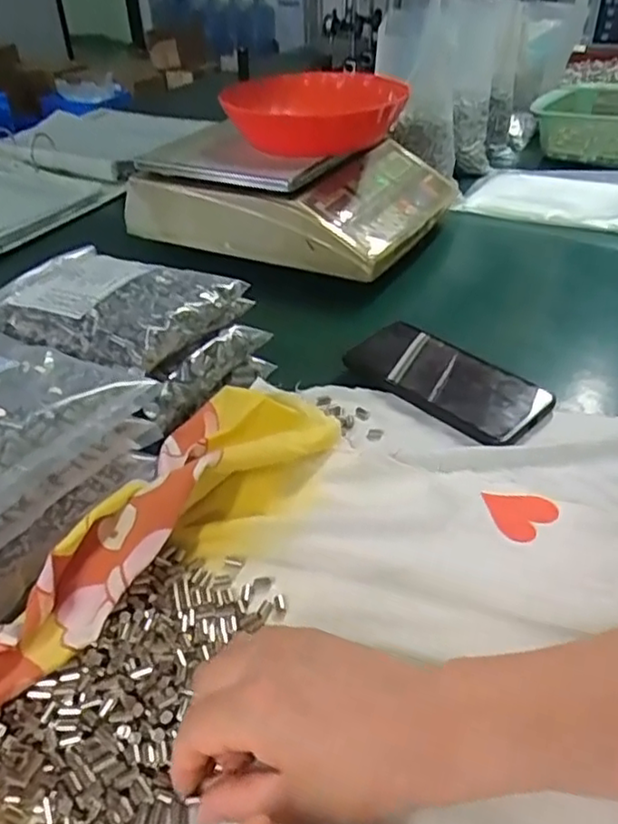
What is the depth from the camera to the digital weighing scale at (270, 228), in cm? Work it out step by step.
Opposite edges: (140, 160), (442, 218)
Actual span parallel to the image plane ≈ 37.7 cm
Span in pixels = sqrt((442 - 140)^2 + (218 - 160)^2) = 308 px
Focal length ≈ 660 px
Distance = focal length * actual span / span in pixels = 660 * 37.7 / 308 = 80.8 cm
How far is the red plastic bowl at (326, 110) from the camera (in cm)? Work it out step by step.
Opposite edges: (219, 102), (406, 102)
Actual span parallel to the image plane ≈ 21.6 cm
Span in pixels = 406 - 219 = 187 px
Distance = focal length * actual span / span in pixels = 660 * 21.6 / 187 = 76.2 cm
